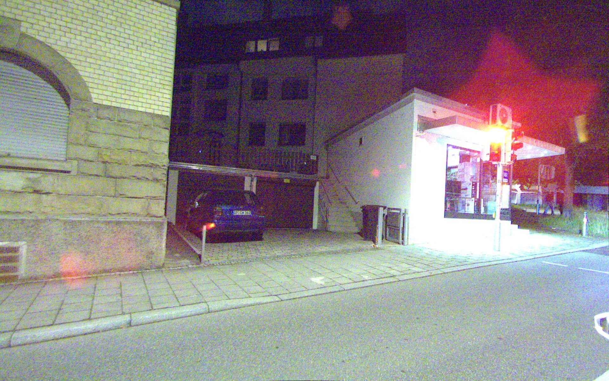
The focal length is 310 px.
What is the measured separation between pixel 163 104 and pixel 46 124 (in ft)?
5.80

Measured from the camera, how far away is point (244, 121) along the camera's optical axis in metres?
19.3

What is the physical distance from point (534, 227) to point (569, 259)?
22.2 feet

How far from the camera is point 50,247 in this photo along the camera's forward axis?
4.78 m

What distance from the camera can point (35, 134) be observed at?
4.88m

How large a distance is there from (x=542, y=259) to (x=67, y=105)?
1016 cm

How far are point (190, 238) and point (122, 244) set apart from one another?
2914mm

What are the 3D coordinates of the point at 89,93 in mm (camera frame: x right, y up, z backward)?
(-3506, 1549, -5051)

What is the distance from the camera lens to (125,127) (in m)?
5.28

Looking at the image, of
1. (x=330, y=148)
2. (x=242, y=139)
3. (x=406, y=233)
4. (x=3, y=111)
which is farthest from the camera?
(x=242, y=139)

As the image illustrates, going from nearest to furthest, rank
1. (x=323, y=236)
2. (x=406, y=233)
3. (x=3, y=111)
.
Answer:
(x=3, y=111) → (x=406, y=233) → (x=323, y=236)

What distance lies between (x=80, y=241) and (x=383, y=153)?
8530mm

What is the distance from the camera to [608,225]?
12.3 m

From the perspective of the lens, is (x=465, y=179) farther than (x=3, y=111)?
Yes

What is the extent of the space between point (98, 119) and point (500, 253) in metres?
9.15

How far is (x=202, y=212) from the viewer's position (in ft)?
26.9

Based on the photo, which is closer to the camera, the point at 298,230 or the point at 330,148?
the point at 298,230

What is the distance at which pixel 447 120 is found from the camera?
8236 millimetres

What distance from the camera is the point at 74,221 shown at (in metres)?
4.92

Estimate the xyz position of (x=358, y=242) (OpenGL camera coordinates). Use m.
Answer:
(1.45, -1.31, -8.65)

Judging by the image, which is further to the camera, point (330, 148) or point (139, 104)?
point (330, 148)

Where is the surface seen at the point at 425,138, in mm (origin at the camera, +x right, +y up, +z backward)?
(3548, 1557, -9311)

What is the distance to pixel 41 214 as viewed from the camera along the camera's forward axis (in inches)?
186
